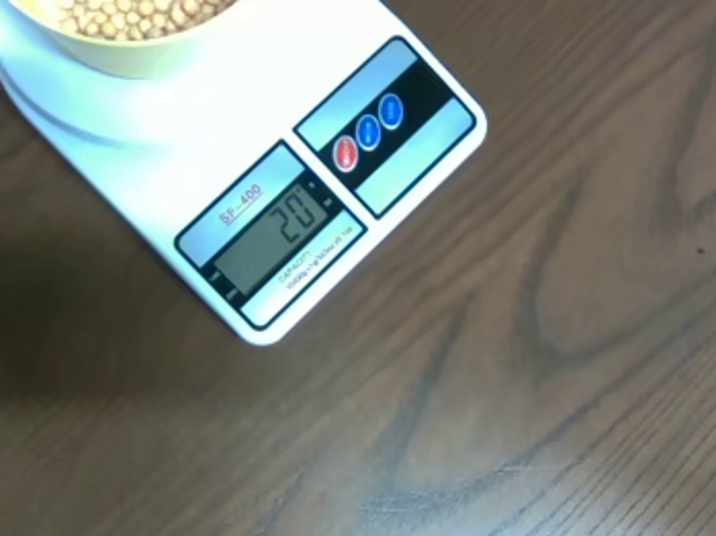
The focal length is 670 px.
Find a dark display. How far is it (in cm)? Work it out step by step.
Location: (281, 232)
Edges: (230, 281), (313, 199)
Apparent size = √((313 − 230)² + (281 − 199)²) = 117 px
Actual size ≈ 5.2 cm
Depth = focal length × actual size / apparent size = 670 × 5.2 / 117 = 29.8 cm
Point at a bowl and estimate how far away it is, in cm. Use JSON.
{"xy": [154, 58], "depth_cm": 24.6}
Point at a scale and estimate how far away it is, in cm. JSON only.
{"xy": [264, 156], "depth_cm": 29.1}
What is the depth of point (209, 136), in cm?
29.0
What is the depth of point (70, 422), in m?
0.298
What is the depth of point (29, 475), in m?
0.295
